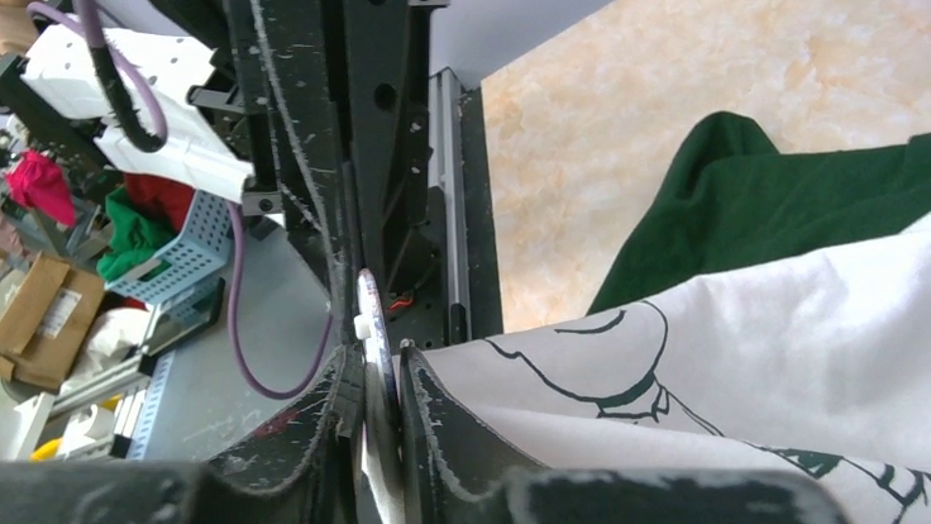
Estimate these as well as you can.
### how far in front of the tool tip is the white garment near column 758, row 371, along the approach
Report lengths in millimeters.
Around 57 millimeters

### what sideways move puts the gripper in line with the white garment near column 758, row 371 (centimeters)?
18.2 centimeters right

